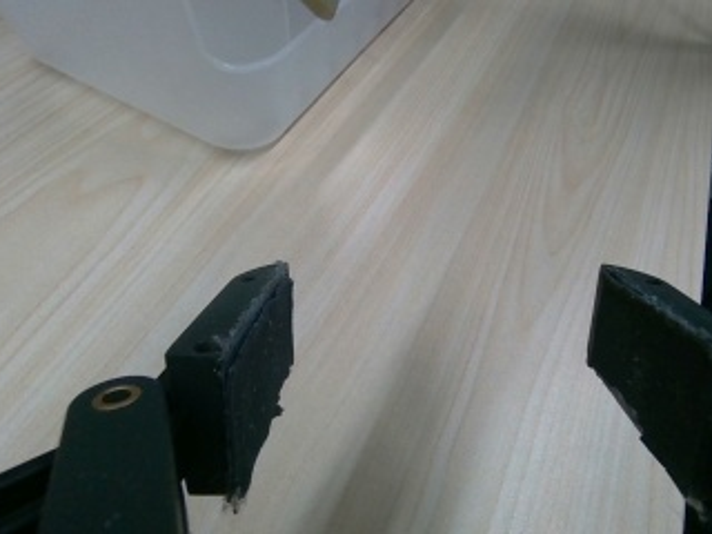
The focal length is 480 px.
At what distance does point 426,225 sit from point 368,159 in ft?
0.144

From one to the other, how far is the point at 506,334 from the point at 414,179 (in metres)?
0.082

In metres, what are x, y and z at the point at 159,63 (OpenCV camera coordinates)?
(-0.072, -0.075, 0.184)

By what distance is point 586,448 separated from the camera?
0.523 feet

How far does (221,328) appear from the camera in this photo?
0.078 meters

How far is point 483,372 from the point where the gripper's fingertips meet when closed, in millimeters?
72

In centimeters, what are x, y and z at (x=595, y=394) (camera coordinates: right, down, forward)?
(8.8, 4.7, 17.0)

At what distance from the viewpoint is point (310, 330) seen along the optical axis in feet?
0.578

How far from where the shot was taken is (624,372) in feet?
0.261

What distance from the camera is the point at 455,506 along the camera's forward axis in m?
0.148

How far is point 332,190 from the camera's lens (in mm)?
212

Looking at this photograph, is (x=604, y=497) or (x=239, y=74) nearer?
(x=604, y=497)

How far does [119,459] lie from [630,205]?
0.770 ft

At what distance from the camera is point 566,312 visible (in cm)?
18.8

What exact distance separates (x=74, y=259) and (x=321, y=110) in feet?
0.409

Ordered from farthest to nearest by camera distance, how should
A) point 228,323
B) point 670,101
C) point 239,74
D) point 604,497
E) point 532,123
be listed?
point 670,101
point 532,123
point 239,74
point 604,497
point 228,323

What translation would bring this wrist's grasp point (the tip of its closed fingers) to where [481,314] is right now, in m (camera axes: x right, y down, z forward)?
(0.029, 0.011, 0.072)

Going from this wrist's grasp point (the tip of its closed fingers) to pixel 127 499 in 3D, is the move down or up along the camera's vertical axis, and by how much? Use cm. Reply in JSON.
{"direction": "down", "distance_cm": 1.7}

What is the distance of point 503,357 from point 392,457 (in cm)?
5.5

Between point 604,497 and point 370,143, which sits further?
point 370,143

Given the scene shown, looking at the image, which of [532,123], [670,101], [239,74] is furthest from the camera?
[670,101]

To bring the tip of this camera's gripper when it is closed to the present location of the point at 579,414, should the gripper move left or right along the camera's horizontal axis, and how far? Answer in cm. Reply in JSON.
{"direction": "right", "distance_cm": 6.0}

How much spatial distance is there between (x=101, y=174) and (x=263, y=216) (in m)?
0.068

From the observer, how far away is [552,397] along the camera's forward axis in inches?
6.64

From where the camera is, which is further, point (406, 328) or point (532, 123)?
point (532, 123)

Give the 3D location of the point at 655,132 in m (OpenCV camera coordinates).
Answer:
(0.167, -0.075, 0.253)

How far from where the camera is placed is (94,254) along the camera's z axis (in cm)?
18.6
